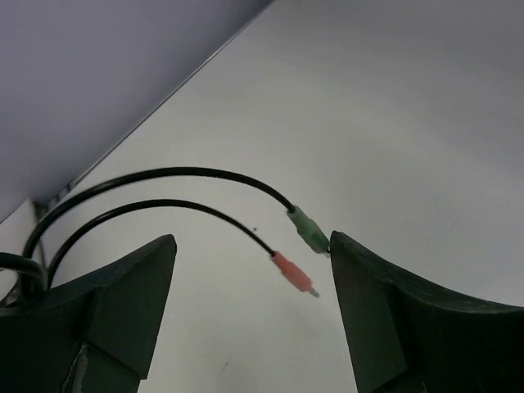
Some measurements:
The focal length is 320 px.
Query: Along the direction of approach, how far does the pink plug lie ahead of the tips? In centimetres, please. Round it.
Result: 7
